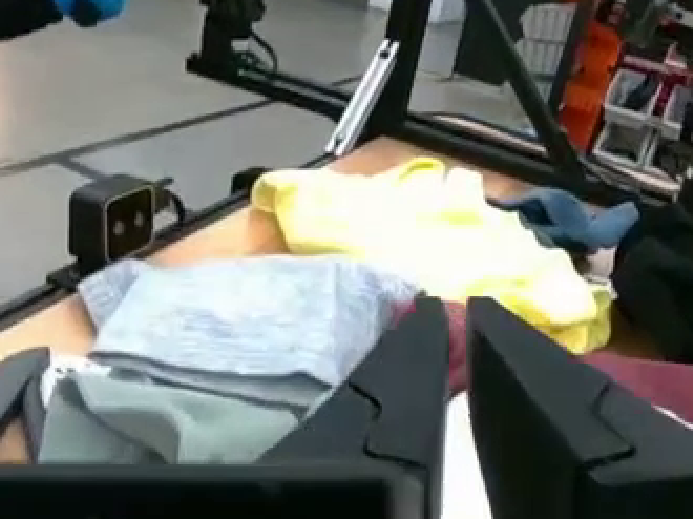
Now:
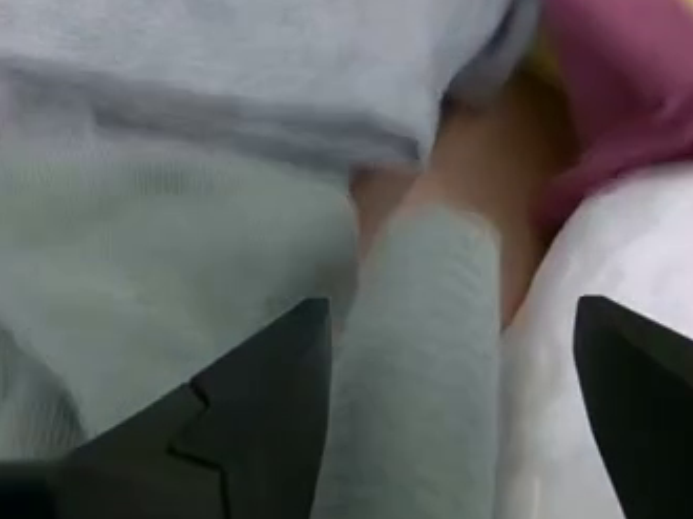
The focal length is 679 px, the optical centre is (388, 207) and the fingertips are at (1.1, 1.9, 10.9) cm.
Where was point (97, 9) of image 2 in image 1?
[161, 333]
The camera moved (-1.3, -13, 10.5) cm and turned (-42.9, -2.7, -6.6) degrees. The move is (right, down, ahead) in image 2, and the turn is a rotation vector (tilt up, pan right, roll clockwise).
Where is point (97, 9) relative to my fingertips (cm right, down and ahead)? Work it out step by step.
Same point in image 1: (161, 333)
Lens distortion: small
Corrected for the turn = (161, 333) rotated by (42.9, 2.7, 6.6) degrees = (179, -253)
Parallax in y = -253 − 9 = -262 px
Pixels from centre = -253 − 207 = -460 px
Depth = (focal length × move down − pixels from centre × move ahead) ÷ parallax = (679 × (-13) − (-460) × 10.5) ÷ (-262) = (-8827 − (-4830)) ÷ (-262) = -3997 ÷ (-262) = 15.3 cm
Right of the camera = (x − centre x) × depth ÷ focal length = (97 − 388) × 15.3 ÷ 679 = -6.6 cm
Down from the camera = (y − centre y) × depth ÷ focal length = (9 − 207) × 15.3 ÷ 679 = -4.5 cm
Offset = (right, down, depth) − fingertips = (-6.6, -4.5, 15.3) − (1.1, 1.9, 10.9) = (-7.7, -6.4, 4.4) cm
Is that point where the fingertips would close? no
